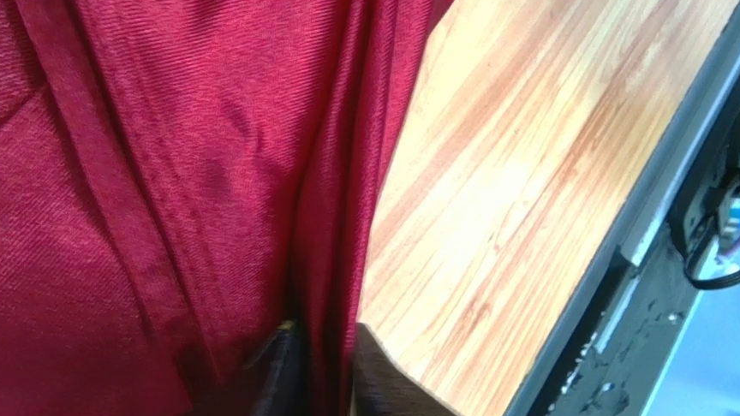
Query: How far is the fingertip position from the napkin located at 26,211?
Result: Measured from the fingertips, the napkin located at 26,211 is 77 millimetres away.
